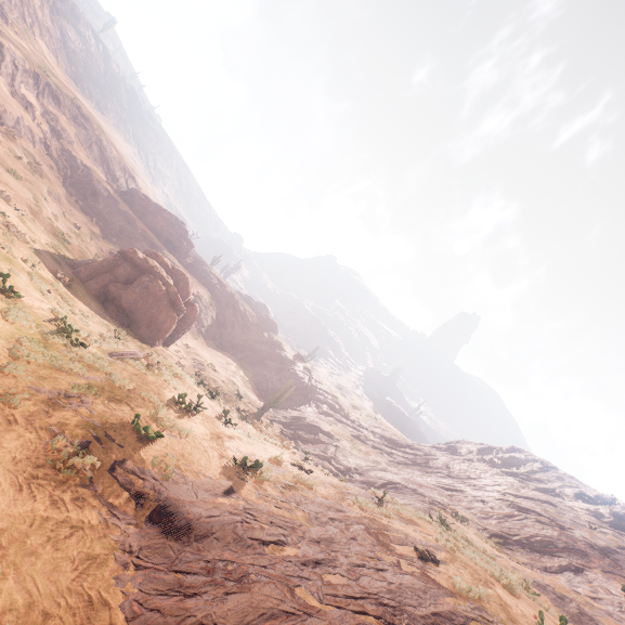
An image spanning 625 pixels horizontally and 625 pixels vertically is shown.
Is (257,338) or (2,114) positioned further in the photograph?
(257,338)

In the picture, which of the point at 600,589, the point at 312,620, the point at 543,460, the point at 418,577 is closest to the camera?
the point at 312,620

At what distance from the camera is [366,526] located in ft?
28.5

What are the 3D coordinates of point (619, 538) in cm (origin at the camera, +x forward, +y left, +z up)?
(2650, -2298, -1696)

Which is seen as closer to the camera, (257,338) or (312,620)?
(312,620)

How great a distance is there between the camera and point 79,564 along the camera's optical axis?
5.00m

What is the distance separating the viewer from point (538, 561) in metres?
19.1

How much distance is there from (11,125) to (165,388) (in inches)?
1528

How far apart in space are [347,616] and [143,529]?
12.2ft

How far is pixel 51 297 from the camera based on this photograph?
13848 mm

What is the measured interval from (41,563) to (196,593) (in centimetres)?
216

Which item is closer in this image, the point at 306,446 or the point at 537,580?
the point at 537,580

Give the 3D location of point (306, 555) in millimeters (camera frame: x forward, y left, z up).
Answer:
(6731, 129, -4649)

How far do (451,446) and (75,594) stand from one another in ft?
194

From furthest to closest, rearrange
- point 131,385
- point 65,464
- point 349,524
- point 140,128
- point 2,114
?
point 140,128
point 2,114
point 131,385
point 349,524
point 65,464

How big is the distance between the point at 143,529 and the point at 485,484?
3720cm

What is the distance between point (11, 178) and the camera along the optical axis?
82.6 ft

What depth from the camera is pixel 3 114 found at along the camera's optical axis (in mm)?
32699

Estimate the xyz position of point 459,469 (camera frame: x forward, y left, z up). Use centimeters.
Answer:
(3956, -1659, -1769)

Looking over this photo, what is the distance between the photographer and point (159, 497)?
685 centimetres

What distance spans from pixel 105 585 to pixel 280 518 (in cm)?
362

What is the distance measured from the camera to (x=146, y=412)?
9.16 metres

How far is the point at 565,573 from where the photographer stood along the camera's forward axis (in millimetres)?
18260
